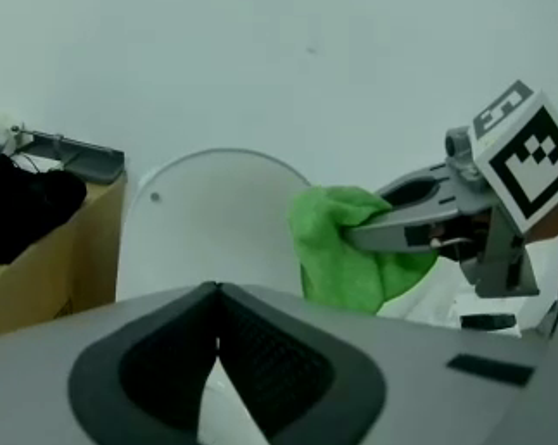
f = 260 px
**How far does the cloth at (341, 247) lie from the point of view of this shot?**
0.241 m

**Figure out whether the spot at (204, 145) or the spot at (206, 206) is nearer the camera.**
The spot at (206, 206)

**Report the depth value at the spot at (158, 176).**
0.362 m

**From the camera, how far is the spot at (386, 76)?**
0.569 m

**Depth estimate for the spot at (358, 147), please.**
0.631 m

